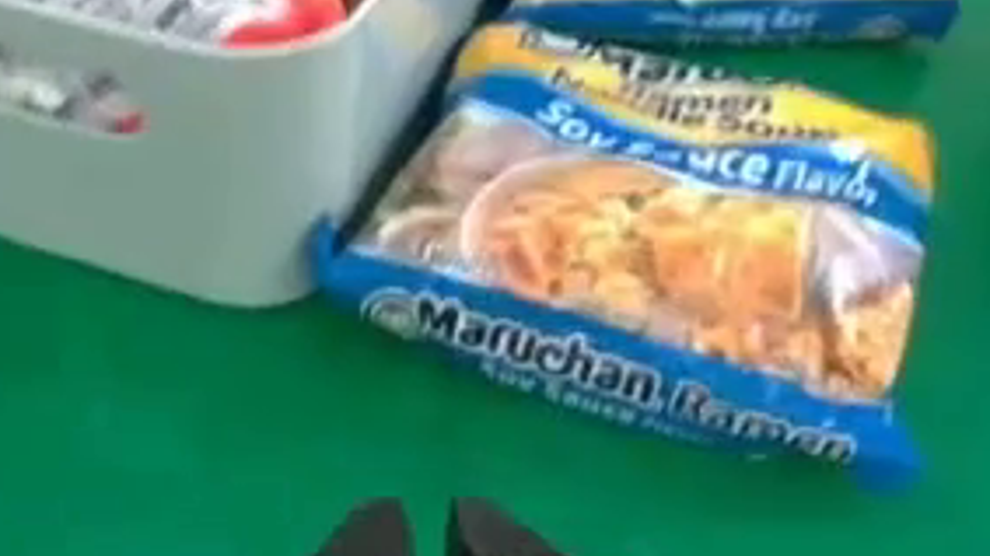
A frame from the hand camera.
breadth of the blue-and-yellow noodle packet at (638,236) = 11.6cm
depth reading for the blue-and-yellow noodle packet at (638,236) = 24.7cm
